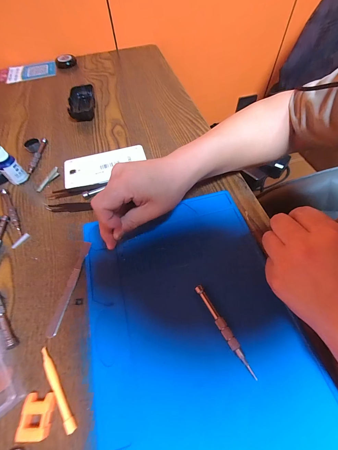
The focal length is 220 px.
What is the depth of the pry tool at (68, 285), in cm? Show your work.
Opposite edges: (88, 242), (49, 338)
Physical size parallel to the image plane ≈ 13.2 cm
Apparent size = √((88 - 49)² + (338 - 242)²) = 104 px
Depth = focal length · physical size / apparent size = 220 · 13.2 / 104 = 27.9 cm
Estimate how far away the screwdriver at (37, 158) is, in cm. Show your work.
Opposite edges: (46, 138), (29, 174)
Physical size parallel to the image plane ≈ 7.5 cm
Apparent size = √((46 - 29)² + (174 - 138)²) = 40 px
Depth = focal length · physical size / apparent size = 220 · 7.5 / 40 = 41.2 cm
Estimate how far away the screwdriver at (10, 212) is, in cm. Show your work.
Opposite edges: (3, 188), (20, 235)
Physical size parallel to the image plane ≈ 7.9 cm
Apparent size = √((20 - 3)² + (235 - 188)²) = 50 px
Depth = focal length · physical size / apparent size = 220 · 7.9 / 50 = 34.8 cm
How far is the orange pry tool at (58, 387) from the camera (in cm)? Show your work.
Opposite edges: (43, 347), (72, 433)
Physical size parallel to the image plane ≈ 9.3 cm
Apparent size = √((72 - 43)² + (433 - 347)²) = 91 px
Depth = focal length · physical size / apparent size = 220 · 9.3 / 91 = 22.5 cm
